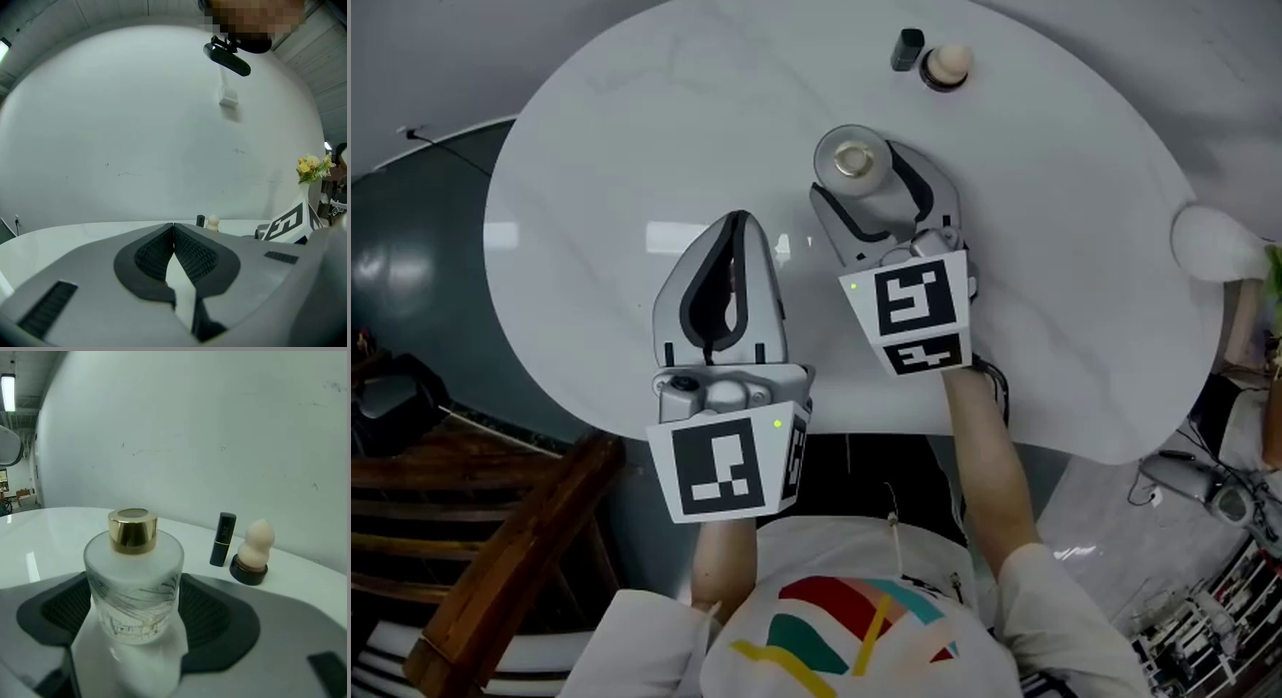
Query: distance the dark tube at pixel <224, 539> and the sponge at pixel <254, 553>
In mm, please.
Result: 41 mm
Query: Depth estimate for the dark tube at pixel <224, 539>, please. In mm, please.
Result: 183 mm
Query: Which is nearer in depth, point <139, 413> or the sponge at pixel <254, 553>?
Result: the sponge at pixel <254, 553>
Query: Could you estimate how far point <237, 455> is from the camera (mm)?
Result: 249 mm
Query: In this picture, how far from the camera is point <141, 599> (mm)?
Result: 67 mm
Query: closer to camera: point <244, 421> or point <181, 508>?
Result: point <244, 421>
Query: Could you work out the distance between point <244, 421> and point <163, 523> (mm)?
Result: 284 mm
